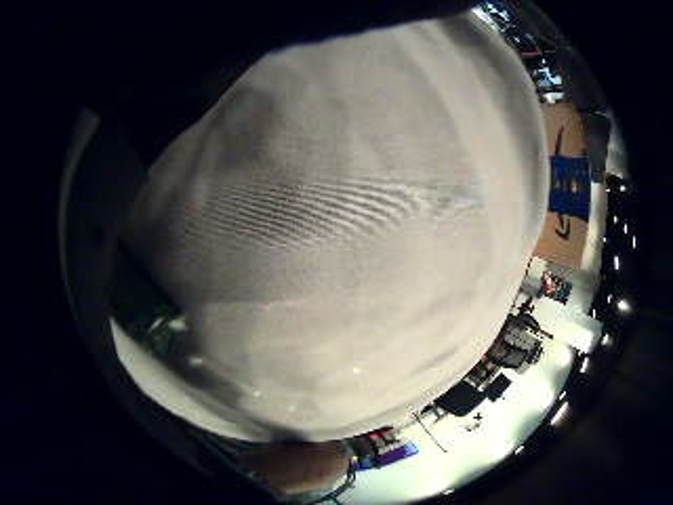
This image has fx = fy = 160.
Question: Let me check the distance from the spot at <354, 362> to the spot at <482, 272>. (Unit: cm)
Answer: 11.8 centimeters

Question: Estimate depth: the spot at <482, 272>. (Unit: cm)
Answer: 10.1 centimeters

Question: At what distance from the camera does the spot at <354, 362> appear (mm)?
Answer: 81 millimeters

